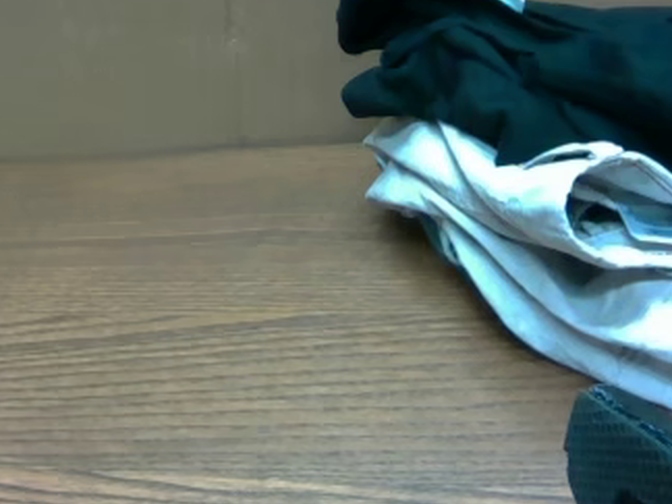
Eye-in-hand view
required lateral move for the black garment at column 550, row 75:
Right.
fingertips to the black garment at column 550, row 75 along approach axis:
25.7 centimetres.
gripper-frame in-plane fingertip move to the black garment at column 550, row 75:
14.9 centimetres to the right / 2.4 centimetres down.
